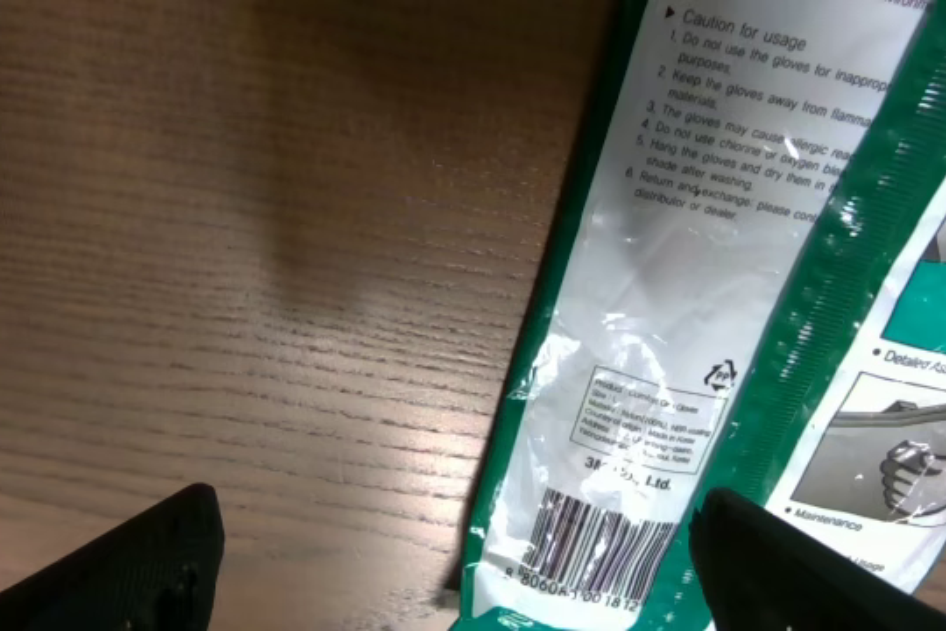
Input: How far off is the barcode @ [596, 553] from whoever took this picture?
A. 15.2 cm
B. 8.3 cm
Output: A
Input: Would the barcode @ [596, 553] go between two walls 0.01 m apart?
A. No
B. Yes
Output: A
